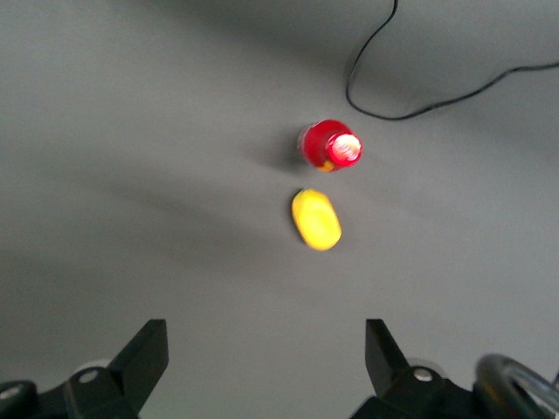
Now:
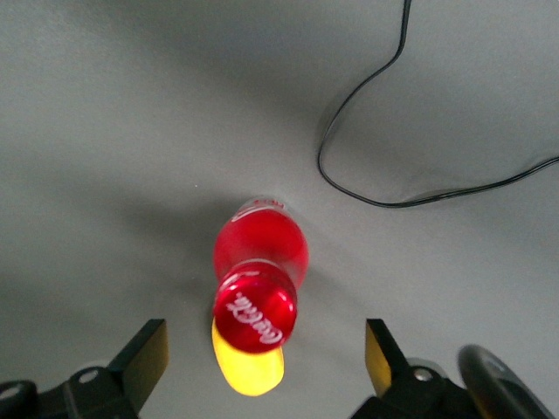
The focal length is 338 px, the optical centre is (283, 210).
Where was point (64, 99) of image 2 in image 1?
[177, 75]
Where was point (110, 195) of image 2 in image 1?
[214, 135]
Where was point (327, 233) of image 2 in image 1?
hidden
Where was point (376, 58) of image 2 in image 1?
[379, 18]
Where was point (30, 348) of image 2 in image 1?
[176, 241]
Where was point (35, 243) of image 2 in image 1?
[171, 172]
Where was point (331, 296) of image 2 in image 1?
[364, 185]
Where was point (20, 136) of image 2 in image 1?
[153, 103]
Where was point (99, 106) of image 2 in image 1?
[200, 77]
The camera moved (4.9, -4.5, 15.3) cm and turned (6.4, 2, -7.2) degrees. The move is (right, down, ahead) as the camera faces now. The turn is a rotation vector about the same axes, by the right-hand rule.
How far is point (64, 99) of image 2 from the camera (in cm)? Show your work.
Same point in image 1: (177, 75)
Lens distortion: small
Without the rotation = (177, 75) rotated by (-6.4, -2, 7.2) degrees = (183, 103)
Disparity in x = 183 - 64 = 119 px
Pixels from centre = 183 - 283 = -100 px
Depth = (focal length * move right - pixels from centre * move ahead) / disparity = (338 * 4.9 - (-100) * 15.3) / 119 = (1656.2 - (-1530)) / 119 = 3186.2 / 119 = 26.8 cm
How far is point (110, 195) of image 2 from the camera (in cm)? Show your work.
Same point in image 1: (214, 135)
Lens distortion: small
Without the rotation = (214, 135) rotated by (-6.4, -2, 7.2) degrees = (211, 165)
Disparity in x = 211 - 110 = 101 px
Pixels from centre = 211 - 283 = -72 px
Depth = (focal length * move right - pixels from centre * move ahead) / disparity = (338 * 4.9 - (-72) * 15.3) / 101 = (1656.2 - (-1101.6)) / 101 = 2757.8 / 101 = 27.3 cm
